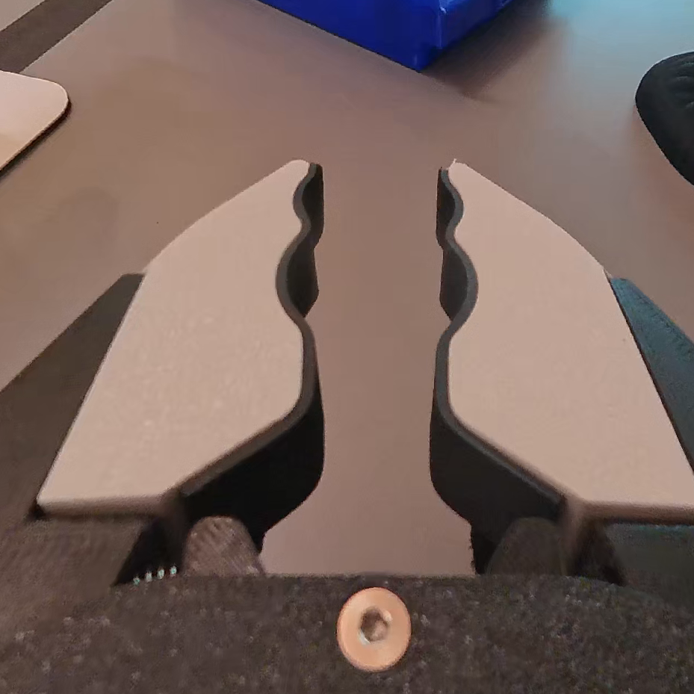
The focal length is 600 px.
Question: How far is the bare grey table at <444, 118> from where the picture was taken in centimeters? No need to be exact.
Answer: 33 cm

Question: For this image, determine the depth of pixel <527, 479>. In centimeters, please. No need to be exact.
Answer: 7 cm

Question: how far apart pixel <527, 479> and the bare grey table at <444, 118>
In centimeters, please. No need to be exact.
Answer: 31 cm

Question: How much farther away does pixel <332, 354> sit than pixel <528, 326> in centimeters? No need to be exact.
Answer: 17 cm

